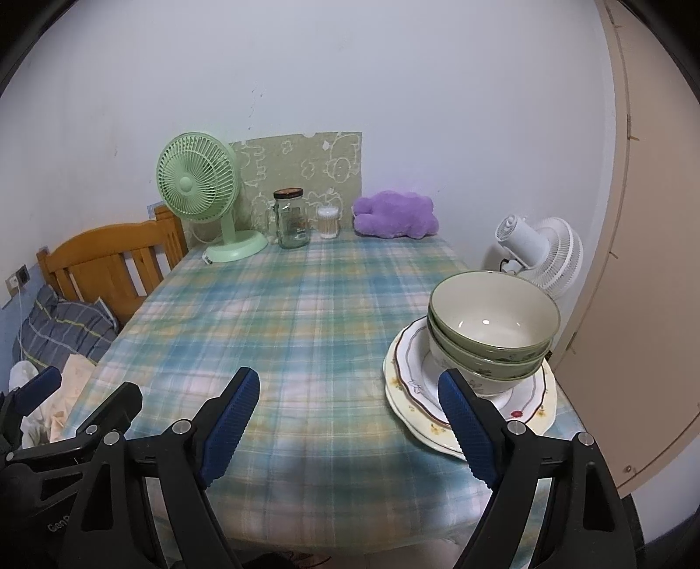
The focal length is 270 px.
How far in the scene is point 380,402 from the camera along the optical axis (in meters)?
0.282

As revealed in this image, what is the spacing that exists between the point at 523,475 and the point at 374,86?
77.7 centimetres

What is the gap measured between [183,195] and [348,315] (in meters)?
0.428

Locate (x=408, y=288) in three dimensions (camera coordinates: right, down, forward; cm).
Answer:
(11.1, -2.1, 48.4)

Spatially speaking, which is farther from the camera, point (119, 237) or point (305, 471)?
point (119, 237)

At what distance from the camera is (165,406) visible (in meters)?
0.262

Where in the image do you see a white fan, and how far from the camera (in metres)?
(542, 254), 0.607 metres

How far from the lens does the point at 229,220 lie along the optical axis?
61.3 cm

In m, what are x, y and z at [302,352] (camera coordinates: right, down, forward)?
(-0.060, 0.070, 0.351)

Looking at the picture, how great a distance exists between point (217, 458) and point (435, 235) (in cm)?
73.7

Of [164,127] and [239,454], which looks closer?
[239,454]

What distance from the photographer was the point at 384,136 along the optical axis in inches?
24.52

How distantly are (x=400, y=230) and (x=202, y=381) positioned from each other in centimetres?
57.0

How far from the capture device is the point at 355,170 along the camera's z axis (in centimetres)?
67.4

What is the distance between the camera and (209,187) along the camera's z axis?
0.462 meters

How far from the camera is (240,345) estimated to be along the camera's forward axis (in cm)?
36.0

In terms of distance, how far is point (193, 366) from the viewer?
0.322 metres

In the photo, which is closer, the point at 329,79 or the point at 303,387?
the point at 303,387
